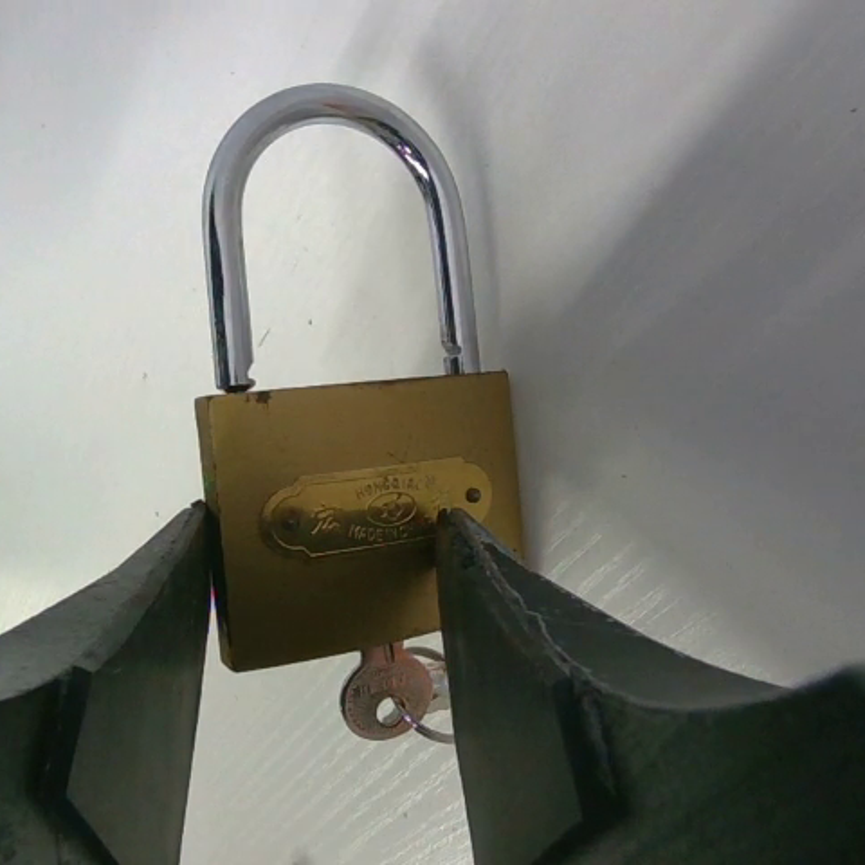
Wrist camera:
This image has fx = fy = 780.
> The gripper's maximum opening is 0.03 m. Is the brass padlock at (363,516) narrow enough to go between the fingers?
nope
> For moving the steel shackle at (332,101) to the small key at (388,694), state the direction in the image: up or down.
down
> Does the steel shackle at (332,101) need to move down or up in the image so that it reaches the brass padlock at (363,516)?
down
